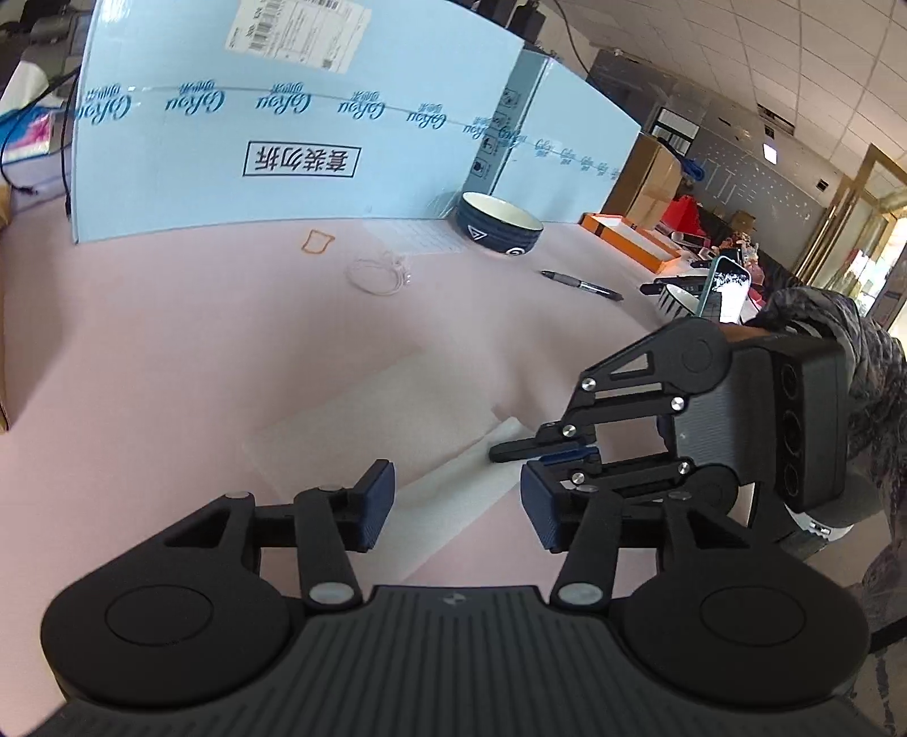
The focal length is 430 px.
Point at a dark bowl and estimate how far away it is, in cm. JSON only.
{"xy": [496, 223], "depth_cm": 48.3}
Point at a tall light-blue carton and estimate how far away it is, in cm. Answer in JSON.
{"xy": [215, 111], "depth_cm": 28.1}
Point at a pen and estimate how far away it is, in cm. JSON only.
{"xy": [552, 275], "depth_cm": 53.2}
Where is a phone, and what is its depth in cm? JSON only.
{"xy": [723, 297], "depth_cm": 48.7}
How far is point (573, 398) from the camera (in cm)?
22.8
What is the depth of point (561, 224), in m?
0.823
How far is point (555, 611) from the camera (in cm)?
5.4
